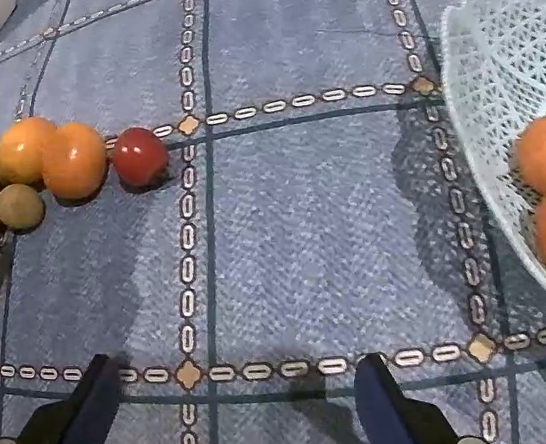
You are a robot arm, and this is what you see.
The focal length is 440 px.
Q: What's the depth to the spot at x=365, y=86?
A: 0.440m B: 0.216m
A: B
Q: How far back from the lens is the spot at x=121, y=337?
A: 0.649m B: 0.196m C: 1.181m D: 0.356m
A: B
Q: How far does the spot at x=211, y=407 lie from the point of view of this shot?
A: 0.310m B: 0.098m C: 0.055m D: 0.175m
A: D
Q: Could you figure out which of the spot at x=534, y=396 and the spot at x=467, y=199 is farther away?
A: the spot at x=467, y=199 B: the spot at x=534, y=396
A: A
